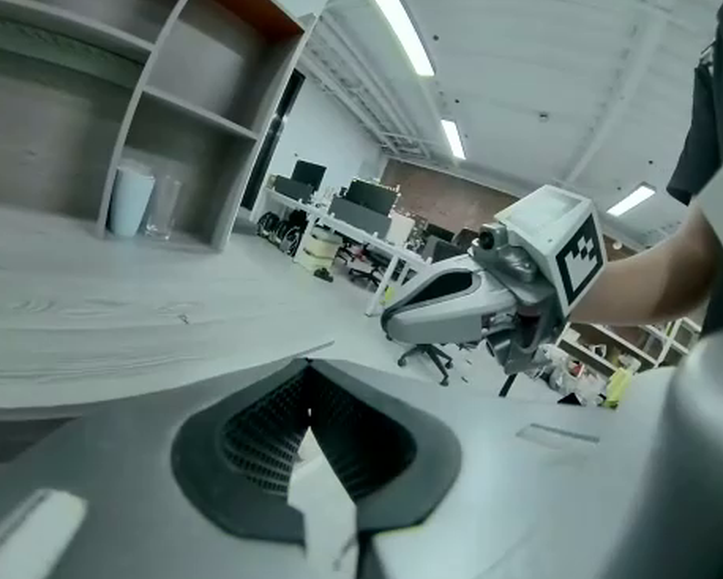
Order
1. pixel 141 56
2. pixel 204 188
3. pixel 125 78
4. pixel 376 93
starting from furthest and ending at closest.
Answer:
pixel 376 93
pixel 204 188
pixel 125 78
pixel 141 56

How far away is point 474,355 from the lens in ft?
9.414

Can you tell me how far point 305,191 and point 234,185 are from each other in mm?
2784

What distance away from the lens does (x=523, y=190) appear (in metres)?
4.222

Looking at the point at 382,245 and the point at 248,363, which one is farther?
the point at 382,245

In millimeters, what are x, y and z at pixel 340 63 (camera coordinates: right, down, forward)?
(-144, -3214, 2507)

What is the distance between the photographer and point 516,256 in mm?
190

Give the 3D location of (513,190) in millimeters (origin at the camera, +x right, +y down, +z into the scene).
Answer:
(3130, -1829, 4288)

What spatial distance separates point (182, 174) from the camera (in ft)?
1.316

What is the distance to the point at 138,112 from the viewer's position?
0.825 ft

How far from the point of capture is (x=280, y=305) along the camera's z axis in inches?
16.28

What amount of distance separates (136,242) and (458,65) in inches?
128.00

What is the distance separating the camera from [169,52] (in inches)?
8.78

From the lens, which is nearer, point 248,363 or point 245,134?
point 248,363

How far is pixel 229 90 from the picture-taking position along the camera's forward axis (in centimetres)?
37.1

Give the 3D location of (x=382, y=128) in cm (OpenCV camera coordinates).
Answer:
(55.0, -315.1, 412.2)

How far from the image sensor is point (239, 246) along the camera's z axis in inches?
102.22

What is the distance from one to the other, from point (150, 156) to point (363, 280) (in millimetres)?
3559

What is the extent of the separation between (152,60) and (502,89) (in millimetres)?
3319

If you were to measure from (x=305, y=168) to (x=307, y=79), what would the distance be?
160.2cm

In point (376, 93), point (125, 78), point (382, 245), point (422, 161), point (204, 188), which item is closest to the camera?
point (125, 78)

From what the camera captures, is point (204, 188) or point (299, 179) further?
point (299, 179)

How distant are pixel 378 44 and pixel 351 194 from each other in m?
1.883
